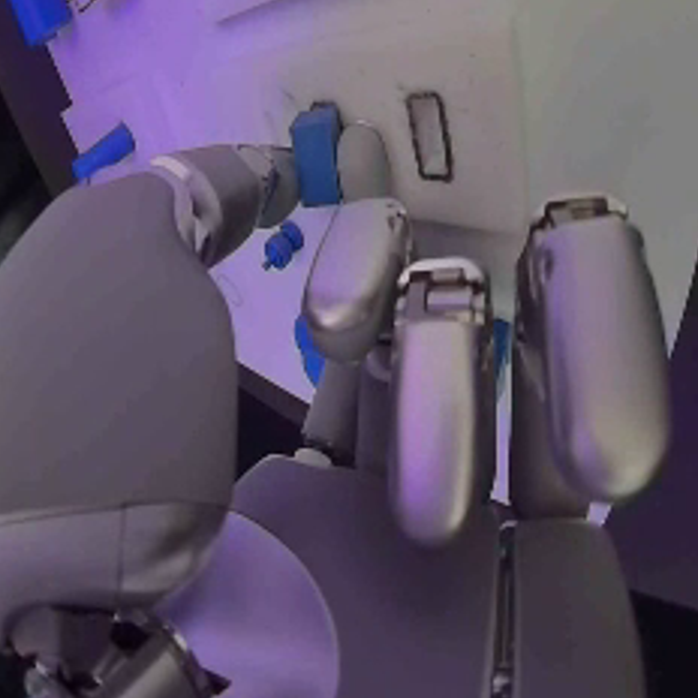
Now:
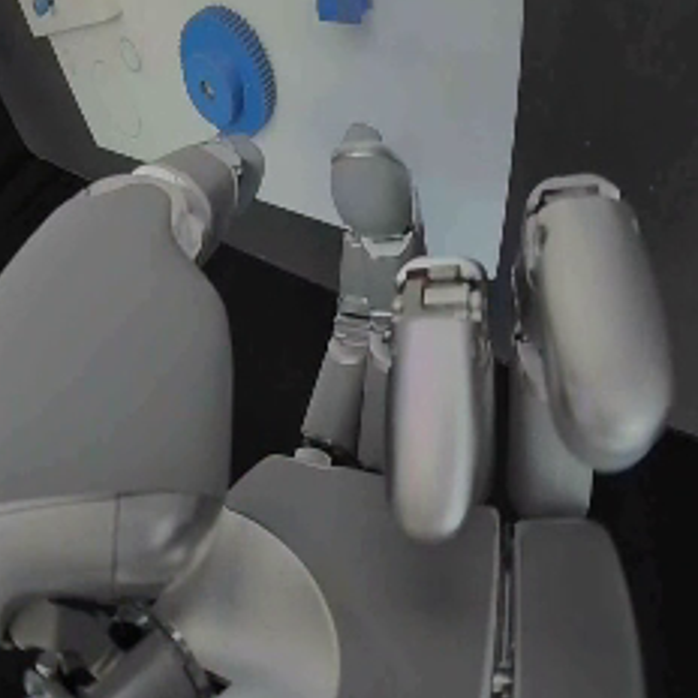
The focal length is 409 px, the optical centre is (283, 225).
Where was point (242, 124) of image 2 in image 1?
hidden
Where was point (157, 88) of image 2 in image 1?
[262, 328]
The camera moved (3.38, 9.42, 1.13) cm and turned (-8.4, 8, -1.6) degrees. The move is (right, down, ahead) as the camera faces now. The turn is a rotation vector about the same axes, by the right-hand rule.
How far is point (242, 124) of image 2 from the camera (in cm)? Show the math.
Match in image 1: hidden, so can't triangulate
Depth by eye ≈ 21.8 cm
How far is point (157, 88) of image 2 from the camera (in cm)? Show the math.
Match in image 1: (262, 328)
Lens distortion: too large to triangulate
Depth by eye ≈ 28.0 cm
